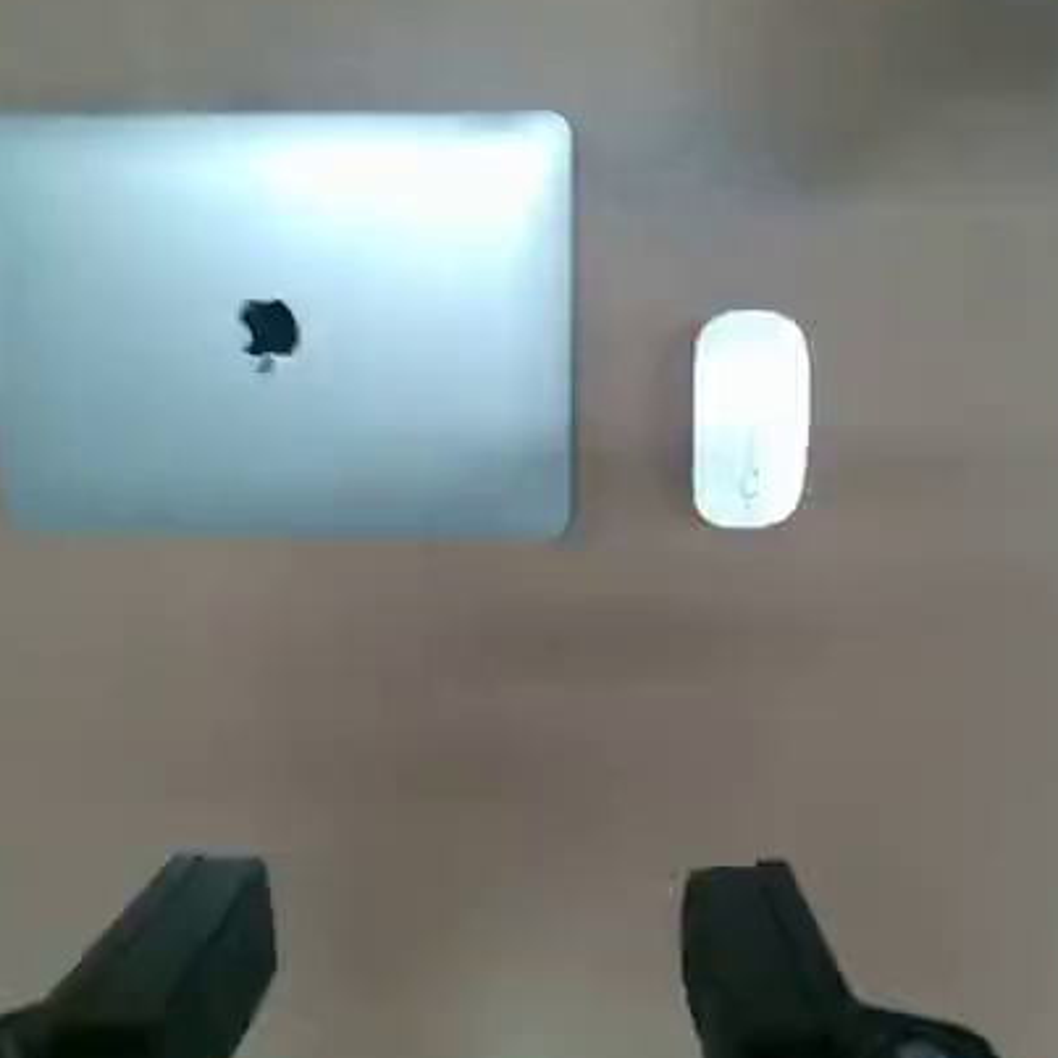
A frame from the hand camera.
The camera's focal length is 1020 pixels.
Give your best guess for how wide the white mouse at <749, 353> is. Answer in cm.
6.0 cm, roughly.
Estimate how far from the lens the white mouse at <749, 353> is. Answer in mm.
Close to 515 mm.
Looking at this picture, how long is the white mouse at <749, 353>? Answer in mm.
Somewhere around 111 mm.
